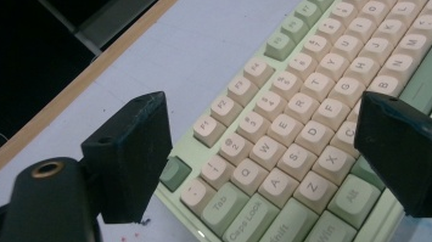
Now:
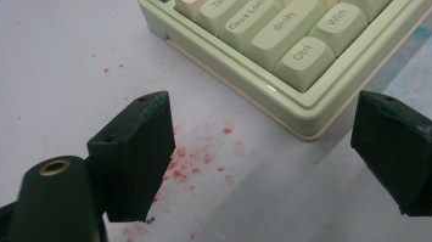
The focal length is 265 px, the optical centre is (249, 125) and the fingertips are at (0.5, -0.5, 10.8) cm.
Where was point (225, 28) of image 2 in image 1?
[227, 238]
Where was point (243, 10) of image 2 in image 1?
[241, 215]
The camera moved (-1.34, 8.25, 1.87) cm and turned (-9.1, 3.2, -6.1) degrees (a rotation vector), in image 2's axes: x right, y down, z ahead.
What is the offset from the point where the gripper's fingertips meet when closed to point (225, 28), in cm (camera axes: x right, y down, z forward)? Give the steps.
Same point in image 1: (227, 238)
Lens distortion: small
Corrected for the turn = (227, 238) rotated by (9.1, -3.2, 6.1) degrees = (204, 188)
Shift in y = 188 - 28 = 160 px
Pixels from centre = 188 - 125 = 63 px
Depth = (focal length * move down - pixels from centre * move ahead) / shift = (265 * 8.25 - 63 * 1.87) / 160 = (2186.25 - 117.81) / 160 = 2068.44 / 160 = 12.9 cm
Right of the camera = (x - centre x) * depth / focal length = (225 - 249) * 12.9 / 265 = -1.2 cm
Down from the camera = (y - centre y) * depth / focal length = (28 - 125) * 12.9 / 265 = -4.7 cm
Offset = (right, down, depth) - fingertips = (-1.2, -4.7, 12.9) - (0.5, -0.5, 10.8) = (-1.7, -4.2, 2.1) cm
If I closed now, would that point be between the fingertips? no
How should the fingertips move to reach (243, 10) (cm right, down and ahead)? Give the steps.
Same point in image 1: (241, 215)
Lens distortion: small
Corrected for the turn = (241, 215) rotated by (9.1, -3.2, 6.1) degrees = (220, 168)
Shift in y = 168 - 10 = 158 px
Pixels from centre = 168 - 125 = 43 px
Depth = (focal length * move down - pixels from centre * move ahead) / shift = (265 * 8.25 - 43 * 1.87) / 158 = (2186.25 - 80.41) / 158 = 2105.84 / 158 = 13.3 cm
Right of the camera = (x - centre x) * depth / focal length = (243 - 249) * 13.3 / 265 = -0.3 cm
Down from the camera = (y - centre y) * depth / focal length = (10 - 125) * 13.3 / 265 = -5.8 cm
Offset = (right, down, depth) - fingertips = (-0.3, -5.8, 13.3) - (0.5, -0.5, 10.8) = (-0.8, -5.3, 2.5) cm
If I closed now, would that point be between the fingertips? no
